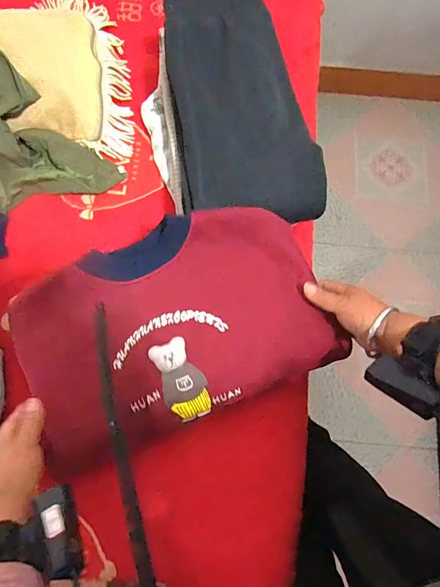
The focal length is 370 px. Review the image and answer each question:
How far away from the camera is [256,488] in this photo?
517 millimetres

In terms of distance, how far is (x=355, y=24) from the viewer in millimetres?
1461

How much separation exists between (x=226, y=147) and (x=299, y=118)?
0.406ft

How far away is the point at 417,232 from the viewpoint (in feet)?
4.42

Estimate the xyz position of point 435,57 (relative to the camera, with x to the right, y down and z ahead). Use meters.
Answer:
(0.838, -0.923, 1.457)

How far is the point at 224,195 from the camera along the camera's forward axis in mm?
489

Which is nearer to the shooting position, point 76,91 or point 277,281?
point 277,281

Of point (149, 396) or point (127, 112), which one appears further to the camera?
point (127, 112)

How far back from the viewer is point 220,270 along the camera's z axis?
1.531ft

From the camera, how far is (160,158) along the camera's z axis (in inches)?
22.96

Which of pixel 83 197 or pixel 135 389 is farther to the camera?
pixel 83 197

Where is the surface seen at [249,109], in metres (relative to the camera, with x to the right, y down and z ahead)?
(0.042, -0.268, 0.533)

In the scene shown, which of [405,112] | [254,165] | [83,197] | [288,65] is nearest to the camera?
[254,165]

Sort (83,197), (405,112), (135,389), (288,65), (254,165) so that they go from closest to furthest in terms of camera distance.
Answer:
(135,389)
(254,165)
(83,197)
(288,65)
(405,112)

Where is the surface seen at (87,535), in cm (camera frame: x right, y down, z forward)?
(-16.9, 30.5, 47.9)

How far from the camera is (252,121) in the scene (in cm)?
53.0

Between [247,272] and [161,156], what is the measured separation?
25.7 cm

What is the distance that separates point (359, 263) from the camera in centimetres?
124.1

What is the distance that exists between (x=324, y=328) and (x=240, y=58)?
407 mm

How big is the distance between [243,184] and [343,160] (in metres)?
0.98

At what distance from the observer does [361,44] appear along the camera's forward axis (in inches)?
59.60

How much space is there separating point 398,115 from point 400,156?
0.14 metres

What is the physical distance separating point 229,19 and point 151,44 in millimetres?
173
